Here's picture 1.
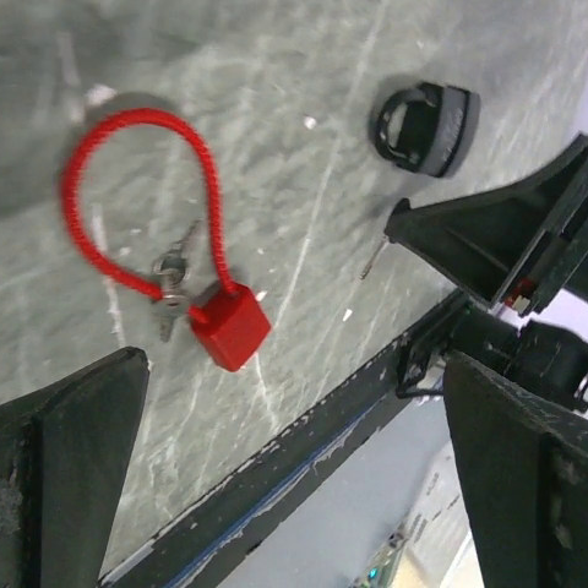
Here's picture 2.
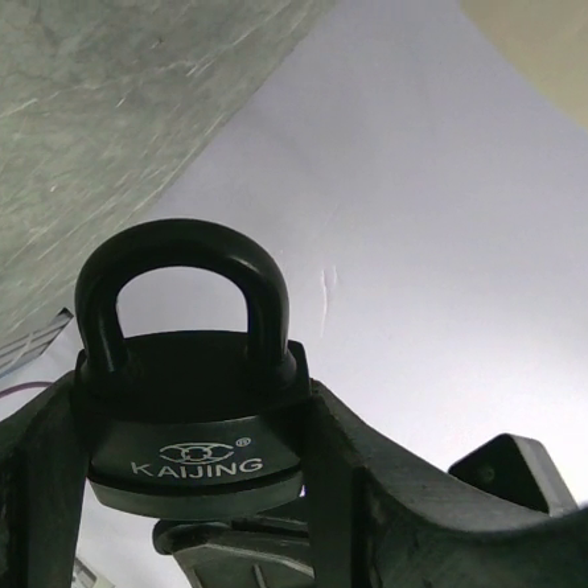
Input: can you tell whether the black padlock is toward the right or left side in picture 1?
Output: right
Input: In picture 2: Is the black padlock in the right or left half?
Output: left
